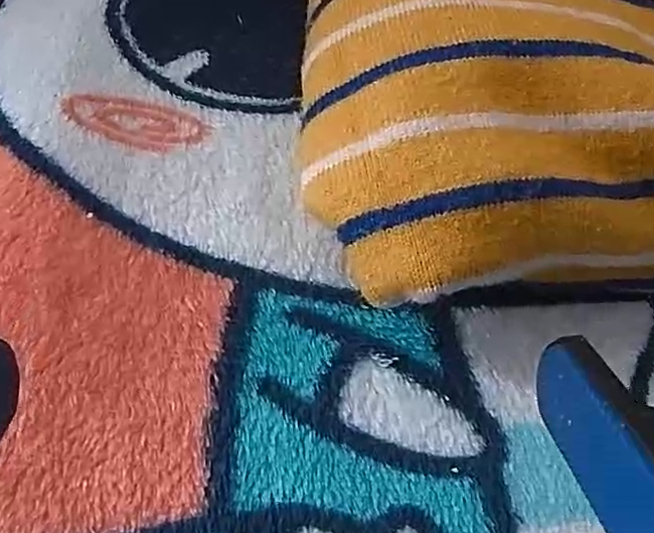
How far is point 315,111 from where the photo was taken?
169 millimetres

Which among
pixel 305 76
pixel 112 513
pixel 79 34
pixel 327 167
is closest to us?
pixel 112 513

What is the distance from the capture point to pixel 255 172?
0.632ft

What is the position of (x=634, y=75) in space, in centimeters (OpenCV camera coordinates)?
(8.8, -5.0, 15.3)

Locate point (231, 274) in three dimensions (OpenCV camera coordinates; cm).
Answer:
(-2.7, 0.2, 17.3)

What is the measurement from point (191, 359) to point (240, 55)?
0.12 metres

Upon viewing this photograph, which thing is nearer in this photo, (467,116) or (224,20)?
(467,116)

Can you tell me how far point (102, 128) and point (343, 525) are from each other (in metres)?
0.14

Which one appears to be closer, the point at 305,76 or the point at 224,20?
the point at 305,76

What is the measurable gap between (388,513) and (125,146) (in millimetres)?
135

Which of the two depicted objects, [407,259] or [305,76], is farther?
[305,76]

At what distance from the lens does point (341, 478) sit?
14.8 cm

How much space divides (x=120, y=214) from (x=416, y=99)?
0.09 meters

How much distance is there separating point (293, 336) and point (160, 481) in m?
0.05

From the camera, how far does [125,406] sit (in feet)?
0.48

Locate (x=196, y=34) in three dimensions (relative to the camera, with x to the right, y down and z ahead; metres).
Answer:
(-0.050, -0.088, 0.220)

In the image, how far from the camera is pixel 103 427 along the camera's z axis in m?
0.14

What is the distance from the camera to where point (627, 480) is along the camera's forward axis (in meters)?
0.08

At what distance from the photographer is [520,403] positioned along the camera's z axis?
16.4cm

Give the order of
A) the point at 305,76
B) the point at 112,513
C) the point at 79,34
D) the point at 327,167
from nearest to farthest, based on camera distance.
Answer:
the point at 112,513, the point at 327,167, the point at 305,76, the point at 79,34

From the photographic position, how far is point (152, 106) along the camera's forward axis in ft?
0.65

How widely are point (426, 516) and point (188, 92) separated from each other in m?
0.15

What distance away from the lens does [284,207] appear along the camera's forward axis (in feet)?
0.62
